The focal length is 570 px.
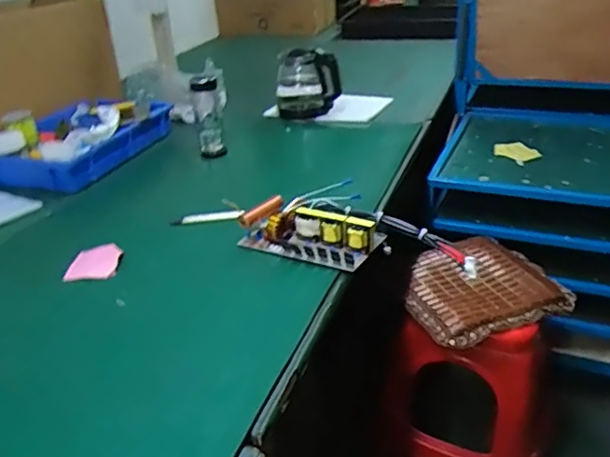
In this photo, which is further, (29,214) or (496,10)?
(496,10)

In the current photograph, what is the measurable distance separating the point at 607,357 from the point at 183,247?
3.992 ft

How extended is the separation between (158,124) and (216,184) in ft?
0.73

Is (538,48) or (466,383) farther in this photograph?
(538,48)

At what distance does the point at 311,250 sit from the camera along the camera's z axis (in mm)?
893

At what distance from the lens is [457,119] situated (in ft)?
6.11

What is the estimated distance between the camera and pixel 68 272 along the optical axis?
93.8 centimetres

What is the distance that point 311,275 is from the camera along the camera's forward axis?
2.928 feet

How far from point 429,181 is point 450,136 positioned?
0.32 meters

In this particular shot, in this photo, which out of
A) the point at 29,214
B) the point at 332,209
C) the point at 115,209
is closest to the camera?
the point at 332,209

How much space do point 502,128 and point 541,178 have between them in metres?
0.35

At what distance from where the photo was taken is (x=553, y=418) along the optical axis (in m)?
1.36

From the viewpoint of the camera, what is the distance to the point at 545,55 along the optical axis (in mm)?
1694

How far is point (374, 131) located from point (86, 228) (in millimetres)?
726

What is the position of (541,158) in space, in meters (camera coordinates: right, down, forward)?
(0.649, -0.193, 1.552)

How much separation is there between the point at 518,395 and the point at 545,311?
0.606ft

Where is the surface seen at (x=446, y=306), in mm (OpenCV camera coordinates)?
(294, 162, 1178)

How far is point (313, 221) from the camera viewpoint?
96.7 centimetres

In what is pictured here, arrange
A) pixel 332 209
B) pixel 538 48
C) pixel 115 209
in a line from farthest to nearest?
pixel 538 48
pixel 115 209
pixel 332 209

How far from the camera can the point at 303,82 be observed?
62.85 inches

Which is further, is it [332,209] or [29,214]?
[29,214]

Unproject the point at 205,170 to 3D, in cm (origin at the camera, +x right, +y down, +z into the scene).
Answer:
(-25.3, -14.8, 143.9)

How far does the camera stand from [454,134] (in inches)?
69.21
